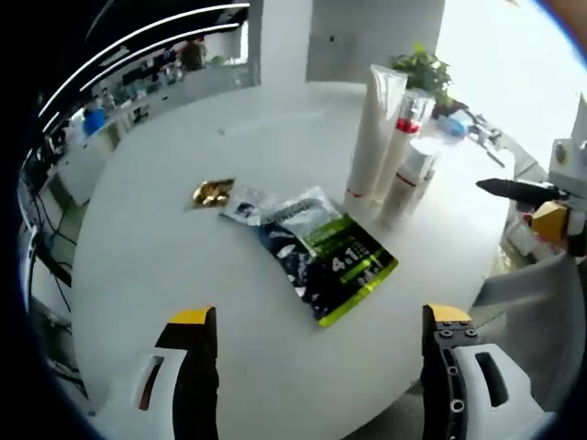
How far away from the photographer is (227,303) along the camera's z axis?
0.563ft

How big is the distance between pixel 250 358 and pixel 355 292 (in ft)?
0.402

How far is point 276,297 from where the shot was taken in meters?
0.182

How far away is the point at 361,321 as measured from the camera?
171 millimetres

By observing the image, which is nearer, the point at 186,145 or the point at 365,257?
the point at 365,257

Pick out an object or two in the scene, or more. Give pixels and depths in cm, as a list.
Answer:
- red collar (406,125): 18.4 cm
- tall white tube (376,128): 16.6 cm
- round white table (183,238): 21.4 cm
- small pale sachet (244,206): 25.4 cm
- gold packet (213,192): 26.8 cm

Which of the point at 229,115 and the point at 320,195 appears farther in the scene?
the point at 229,115

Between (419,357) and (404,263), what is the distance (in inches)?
4.57

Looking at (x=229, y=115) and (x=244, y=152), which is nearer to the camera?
(x=244, y=152)

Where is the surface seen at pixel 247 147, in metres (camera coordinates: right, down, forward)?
(-0.133, -0.160, 0.360)

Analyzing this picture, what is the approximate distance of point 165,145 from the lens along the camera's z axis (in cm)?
38.2

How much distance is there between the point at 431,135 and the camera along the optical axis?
540 millimetres

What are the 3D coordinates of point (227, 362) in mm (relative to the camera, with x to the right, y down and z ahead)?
(-78, 127, 134)

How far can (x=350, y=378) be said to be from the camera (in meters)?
0.134

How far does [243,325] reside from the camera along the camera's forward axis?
16.0 centimetres

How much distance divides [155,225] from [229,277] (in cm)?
16.1

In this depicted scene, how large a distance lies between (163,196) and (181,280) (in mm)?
174

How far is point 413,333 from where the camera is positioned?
6.36 inches
